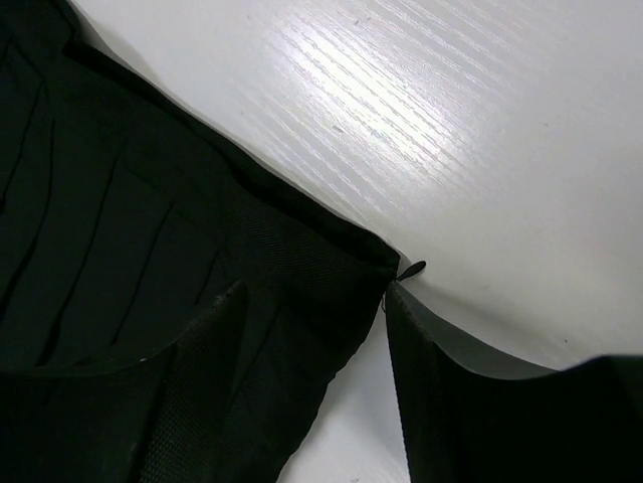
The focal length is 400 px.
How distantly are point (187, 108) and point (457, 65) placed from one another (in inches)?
5.01

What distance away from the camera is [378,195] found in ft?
0.515

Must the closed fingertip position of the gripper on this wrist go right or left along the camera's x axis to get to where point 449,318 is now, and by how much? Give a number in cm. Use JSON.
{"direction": "right", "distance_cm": 5.2}

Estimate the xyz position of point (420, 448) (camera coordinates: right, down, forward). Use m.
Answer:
(0.020, 0.048, 0.089)

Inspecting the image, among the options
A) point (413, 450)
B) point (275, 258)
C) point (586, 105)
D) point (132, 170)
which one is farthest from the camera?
point (132, 170)

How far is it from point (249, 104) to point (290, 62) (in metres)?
0.026

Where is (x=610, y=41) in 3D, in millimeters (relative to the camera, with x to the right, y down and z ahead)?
(86, -60, 119)

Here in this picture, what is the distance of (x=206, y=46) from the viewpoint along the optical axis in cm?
18.3

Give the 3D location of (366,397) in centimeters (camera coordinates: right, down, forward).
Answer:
(1.6, 6.9, 17.1)

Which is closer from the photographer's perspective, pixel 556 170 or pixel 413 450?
pixel 413 450

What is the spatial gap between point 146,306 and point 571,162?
196 mm

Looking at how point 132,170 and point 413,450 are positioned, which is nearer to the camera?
point 413,450

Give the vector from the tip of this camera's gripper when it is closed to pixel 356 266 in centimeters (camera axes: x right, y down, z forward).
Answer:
(1.6, -0.9, 0.2)

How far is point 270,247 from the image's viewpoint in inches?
6.52

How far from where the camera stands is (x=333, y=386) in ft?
0.583

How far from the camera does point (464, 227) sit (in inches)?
5.68

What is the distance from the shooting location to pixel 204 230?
18.2cm

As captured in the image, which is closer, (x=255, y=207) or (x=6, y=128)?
(x=255, y=207)

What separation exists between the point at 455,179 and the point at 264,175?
0.259 ft

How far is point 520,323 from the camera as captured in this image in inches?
5.52

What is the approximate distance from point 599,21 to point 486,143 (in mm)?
47

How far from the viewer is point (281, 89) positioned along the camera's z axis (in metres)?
0.169

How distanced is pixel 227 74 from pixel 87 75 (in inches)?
3.23

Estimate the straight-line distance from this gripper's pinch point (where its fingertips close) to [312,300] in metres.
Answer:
0.012

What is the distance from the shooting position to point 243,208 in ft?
0.558

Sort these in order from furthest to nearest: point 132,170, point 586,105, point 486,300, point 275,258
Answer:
point 132,170, point 275,258, point 486,300, point 586,105

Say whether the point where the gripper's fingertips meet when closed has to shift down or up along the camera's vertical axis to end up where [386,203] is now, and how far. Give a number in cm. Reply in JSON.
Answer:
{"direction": "up", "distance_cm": 3.3}
